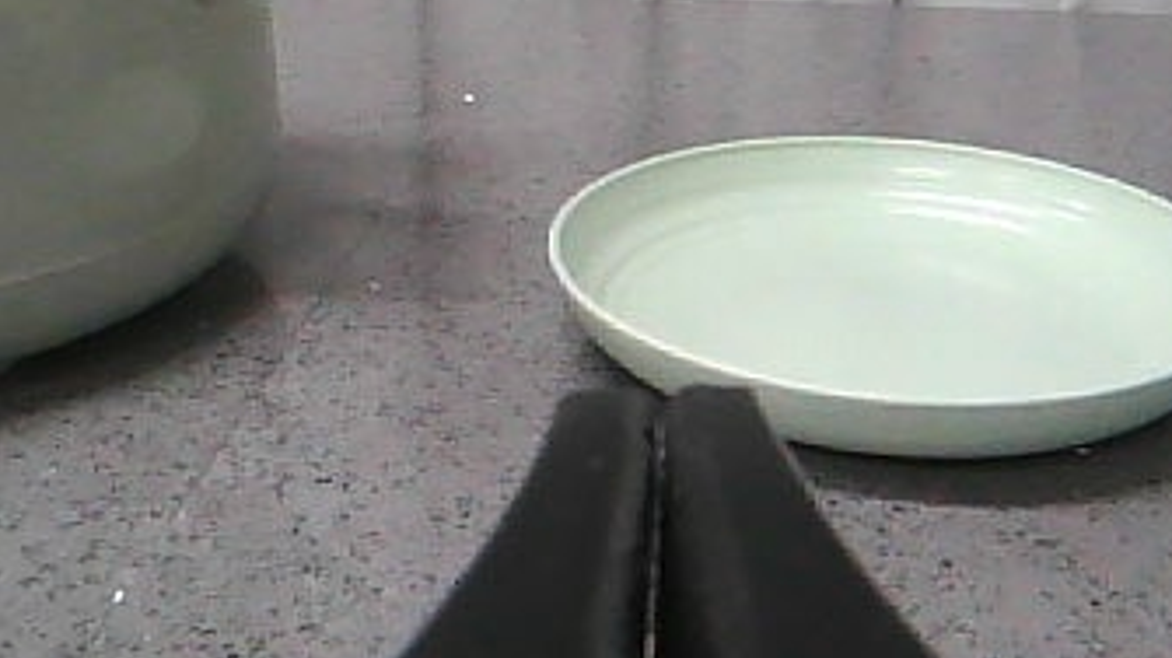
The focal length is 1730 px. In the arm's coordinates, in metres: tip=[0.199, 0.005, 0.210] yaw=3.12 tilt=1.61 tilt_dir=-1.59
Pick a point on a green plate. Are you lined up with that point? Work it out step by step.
Green plate: at (904, 285)
Where the gripper would land if it went straight down: below the picture
Offset right in the picture ≈ 0.078 m
Offset up in the picture ≈ 0.368 m
Picture right, in the arm's axes = (cos(yaw), sin(yaw)) = (cos(3.12), sin(3.12)) = (-1.000, 0.022)
Picture up, in the arm's axes = (-sin(yaw), cos(yaw)) = (-0.022, -1.000)
Move = offset right × picture right + offset up × picture up = 0.078 × (-1.000, 0.022) + 0.368 × (-0.022, -1.000) = (-0.086, -0.366) m
New position = tip + move = (0.199, 0.005) + (-0.086, -0.366) = (0.113, -0.361) m
Distance to move = √((-0.086)² + (-0.366)²) = 0.376 m
Lined up (within 0.02 m)? 0.376 ≥ 0.02, so no
